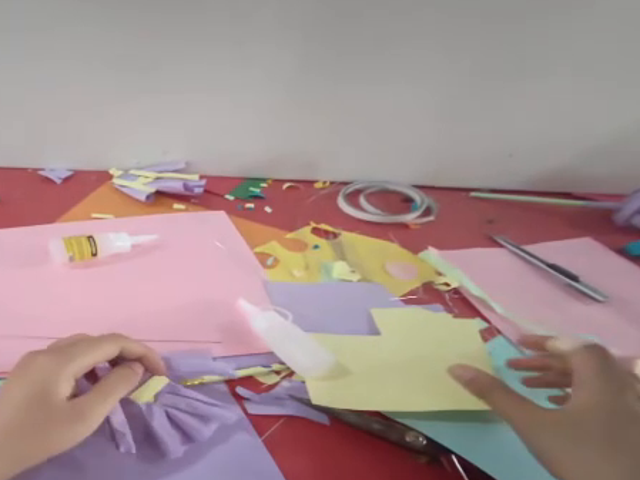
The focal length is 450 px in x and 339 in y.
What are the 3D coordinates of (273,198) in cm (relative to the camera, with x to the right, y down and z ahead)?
(-5.1, -6.3, 56.6)

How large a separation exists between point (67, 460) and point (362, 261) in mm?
371

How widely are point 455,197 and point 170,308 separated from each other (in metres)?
0.428

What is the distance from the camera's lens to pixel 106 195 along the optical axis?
0.471 meters

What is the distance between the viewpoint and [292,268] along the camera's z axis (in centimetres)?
46.5

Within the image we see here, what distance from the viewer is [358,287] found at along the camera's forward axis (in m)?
0.469

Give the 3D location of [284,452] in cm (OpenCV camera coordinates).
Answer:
(-1.2, 18.2, 28.6)

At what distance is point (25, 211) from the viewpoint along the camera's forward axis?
413mm

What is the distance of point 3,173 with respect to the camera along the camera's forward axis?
462 mm

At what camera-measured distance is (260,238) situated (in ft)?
1.608

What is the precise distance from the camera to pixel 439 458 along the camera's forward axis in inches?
12.54

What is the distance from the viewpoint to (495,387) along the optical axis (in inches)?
13.50

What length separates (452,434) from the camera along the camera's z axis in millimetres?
342

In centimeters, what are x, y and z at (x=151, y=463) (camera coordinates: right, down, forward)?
(-8.6, 17.4, 23.2)

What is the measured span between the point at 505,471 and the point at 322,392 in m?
0.123

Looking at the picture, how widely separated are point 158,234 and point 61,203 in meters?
0.119

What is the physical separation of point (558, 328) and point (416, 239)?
16.4 centimetres
